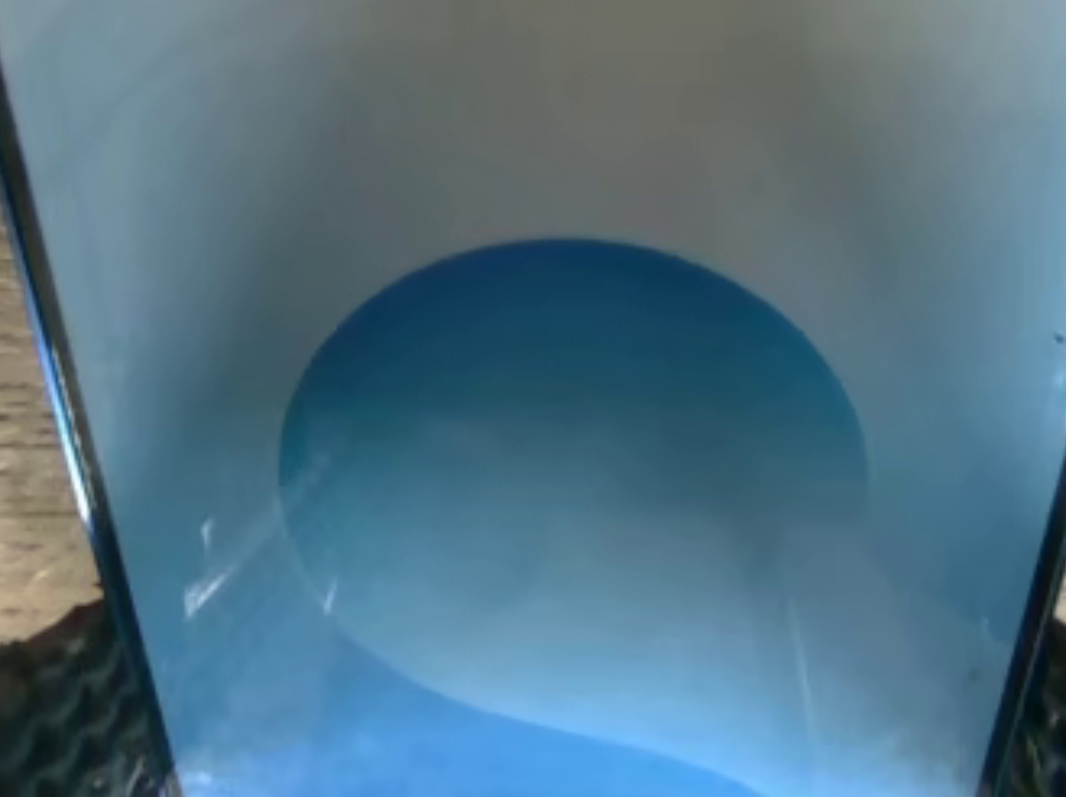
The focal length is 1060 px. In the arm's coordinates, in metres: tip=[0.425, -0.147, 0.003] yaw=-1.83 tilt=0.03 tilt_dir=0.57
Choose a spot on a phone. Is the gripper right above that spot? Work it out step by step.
Phone: pixel (584, 111)
Spot straight below the gripper: (587, 665)
Gap right in the picture ≈ 0.000 m
Gap up in the picture ≈ 0.055 m
Picture right, in the arm's axes = (cos(yaw), sin(yaw)) = (cos(-1.83), sin(-1.83)) = (-0.256, -0.967)
Picture up, in the arm's axes = (-sin(yaw), cos(yaw)) = (0.967, -0.256)
Move = gap right × picture right + gap up × picture up = 0.000 × (-0.256, -0.967) + 0.055 × (0.967, -0.256) = (0.053, -0.014) m
Goal = tip + move = (0.425, -0.147) + (0.053, -0.014) = (0.478, -0.161) m
Length of the move = √(0.053² + (-0.014)²) = 0.055 m
Lined up (within 0.02 m)? 0.055 ≥ 0.02, so no
